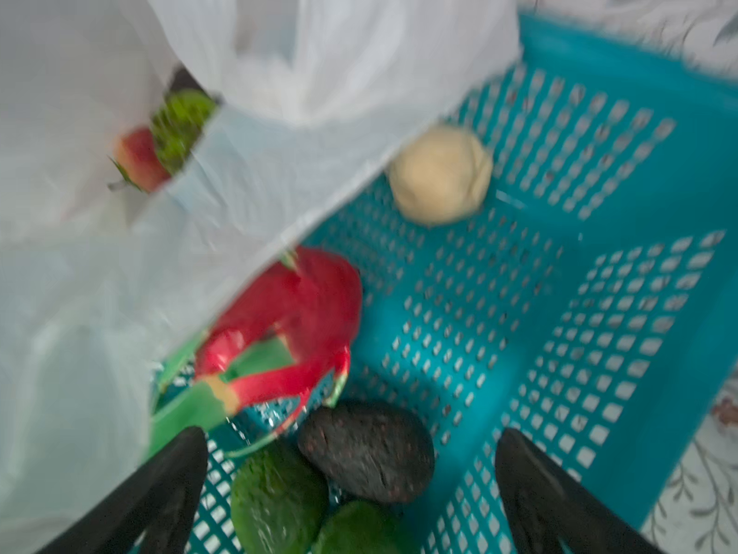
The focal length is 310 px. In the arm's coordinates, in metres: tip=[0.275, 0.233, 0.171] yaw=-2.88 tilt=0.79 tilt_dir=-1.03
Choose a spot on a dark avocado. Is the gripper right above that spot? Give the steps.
Dark avocado: at (368, 450)
Spot straight below the gripper: (397, 403)
Error right in the image ≈ -0.016 m
Error up in the image ≈ -0.023 m
Image right, in the arm's axes = (cos(yaw), sin(yaw)) = (cos(-2.88), sin(-2.88)) = (-0.966, -0.259)
Image up, in the arm's axes = (-sin(yaw), cos(yaw)) = (0.259, -0.966)
Move = error right × image right + error up × image up = -0.016 × (-0.966, -0.259) + (-0.023) × (0.259, -0.966) = (0.009, 0.026) m
Goal = tip + move = (0.275, 0.233) + (0.009, 0.026) = (0.284, 0.259) m
Length of the move = √(0.009² + 0.026²) = 0.028 m
Lined up (within 0.02 m)? 0.028 ≥ 0.02, so no
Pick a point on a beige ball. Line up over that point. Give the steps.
Beige ball: at (439, 174)
Spot straight below the gripper: (397, 403)
Error right in the image ≈ 0.037 m
Error up in the image ≈ 0.133 m
Image right, in the arm's axes = (cos(yaw), sin(yaw)) = (cos(-2.88), sin(-2.88)) = (-0.966, -0.259)
Image up, in the arm's axes = (-sin(yaw), cos(yaw)) = (0.259, -0.966)
Move = error right × image right + error up × image up = 0.037 × (-0.966, -0.259) + 0.133 × (0.259, -0.966) = (-0.001, -0.138) m
Goal = tip + move = (0.275, 0.233) + (-0.001, -0.138) = (0.274, 0.095) m
Length of the move = √((-0.001)² + (-0.138)²) = 0.138 m
Lined up before moving (within 0.02 m)? 0.138 ≥ 0.02, so no
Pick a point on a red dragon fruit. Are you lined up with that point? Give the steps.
Red dragon fruit: at (295, 316)
Spot straight below the gripper: (397, 403)
Error right in the image ≈ -0.049 m
Error up in the image ≈ 0.047 m
Image right, in the arm's axes = (cos(yaw), sin(yaw)) = (cos(-2.88), sin(-2.88)) = (-0.966, -0.259)
Image up, in the arm's axes = (-sin(yaw), cos(yaw)) = (0.259, -0.966)
Move = error right × image right + error up × image up = -0.049 × (-0.966, -0.259) + 0.047 × (0.259, -0.966) = (0.060, -0.033) m
Goal = tip + move = (0.275, 0.233) + (0.060, -0.033) = (0.335, 0.200) m
Length of the move = √(0.060² + (-0.033)²) = 0.068 m
Lined up (within 0.02 m)? 0.068 ≥ 0.02, so no
